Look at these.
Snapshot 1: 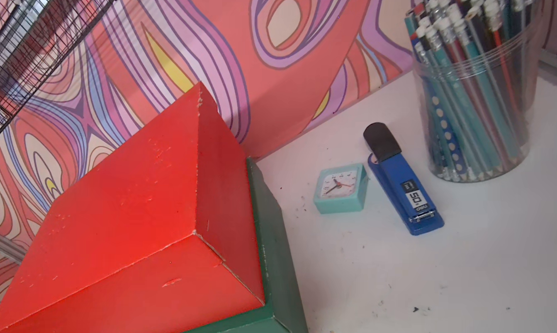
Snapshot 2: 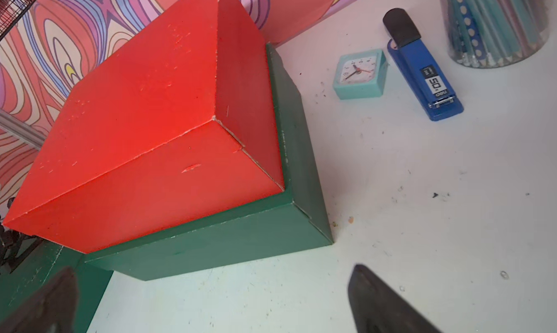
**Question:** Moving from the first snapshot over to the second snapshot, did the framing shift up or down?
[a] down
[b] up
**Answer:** [a]

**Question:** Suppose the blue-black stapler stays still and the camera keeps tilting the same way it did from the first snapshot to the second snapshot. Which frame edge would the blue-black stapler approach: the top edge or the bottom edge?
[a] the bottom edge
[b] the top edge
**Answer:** [b]

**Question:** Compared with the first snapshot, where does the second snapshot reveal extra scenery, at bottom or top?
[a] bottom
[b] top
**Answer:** [a]

